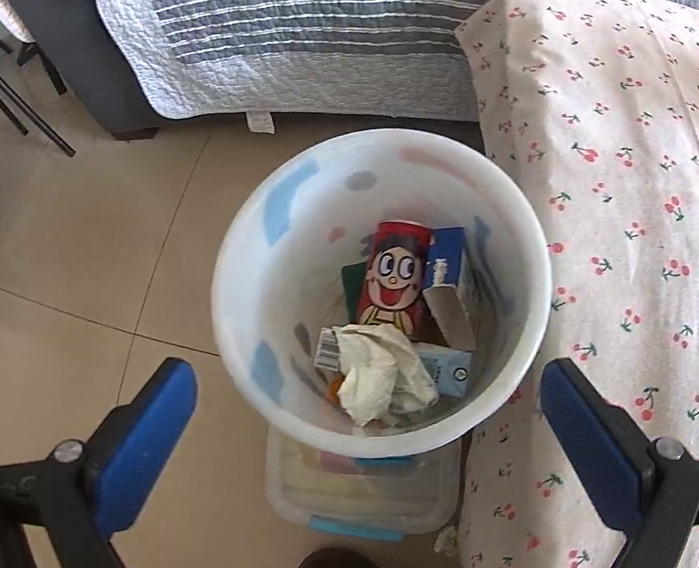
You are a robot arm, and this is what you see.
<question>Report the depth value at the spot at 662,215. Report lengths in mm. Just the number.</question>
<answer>188</answer>
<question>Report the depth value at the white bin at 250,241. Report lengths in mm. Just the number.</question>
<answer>253</answer>
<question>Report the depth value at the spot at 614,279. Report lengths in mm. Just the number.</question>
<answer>185</answer>
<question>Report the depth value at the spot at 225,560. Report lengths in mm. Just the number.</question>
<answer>444</answer>
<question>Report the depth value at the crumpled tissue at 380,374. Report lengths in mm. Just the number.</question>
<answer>248</answer>
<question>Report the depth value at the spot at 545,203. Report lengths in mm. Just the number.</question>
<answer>211</answer>
